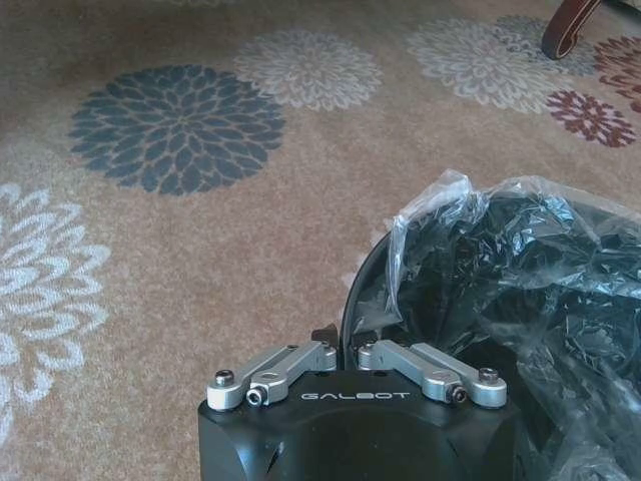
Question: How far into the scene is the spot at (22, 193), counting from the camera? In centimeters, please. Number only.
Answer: 58.8

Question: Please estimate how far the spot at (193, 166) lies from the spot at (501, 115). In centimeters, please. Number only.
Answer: 68.4

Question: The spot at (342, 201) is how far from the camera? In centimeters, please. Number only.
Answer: 67.0

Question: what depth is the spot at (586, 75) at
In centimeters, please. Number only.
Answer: 107.1

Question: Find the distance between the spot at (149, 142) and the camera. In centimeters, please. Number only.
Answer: 68.8

